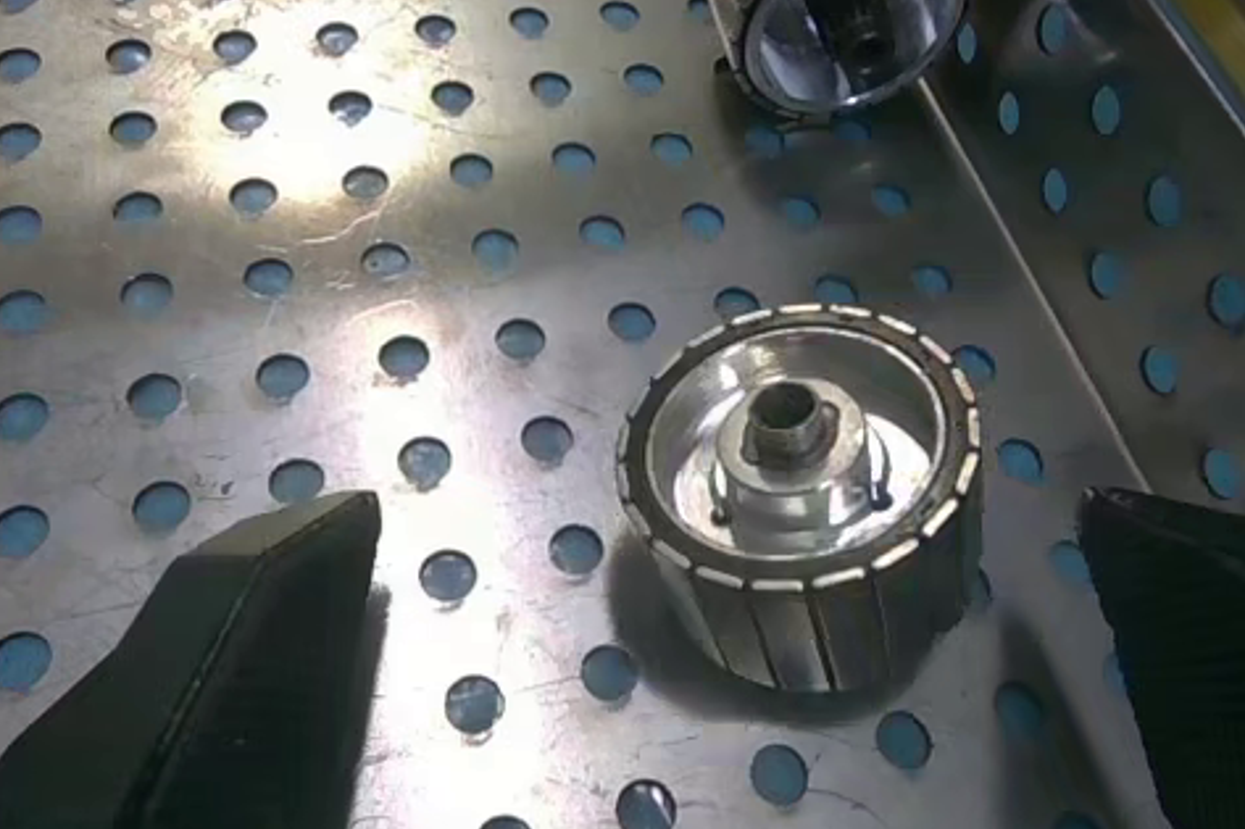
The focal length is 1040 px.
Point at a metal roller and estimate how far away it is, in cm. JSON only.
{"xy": [804, 448], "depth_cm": 9.5}
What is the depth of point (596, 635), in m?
0.12
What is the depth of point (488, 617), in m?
0.12
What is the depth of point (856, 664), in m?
0.10
